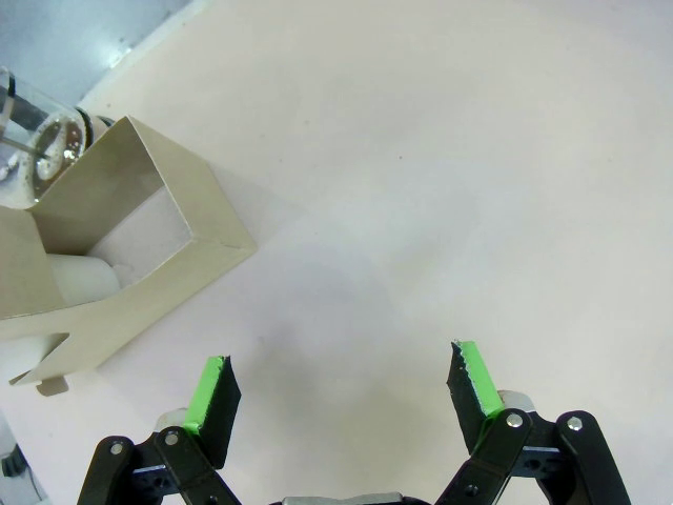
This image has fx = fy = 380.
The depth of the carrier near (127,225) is 26.6 cm.
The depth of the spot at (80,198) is 20.0 cm.
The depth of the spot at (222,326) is 25.1 cm.
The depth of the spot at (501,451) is 7.7 cm.
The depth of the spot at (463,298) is 23.2 cm.
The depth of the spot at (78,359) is 21.6 cm.
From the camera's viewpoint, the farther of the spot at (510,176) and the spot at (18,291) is the spot at (510,176).
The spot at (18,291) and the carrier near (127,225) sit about 14.1 cm from each other.
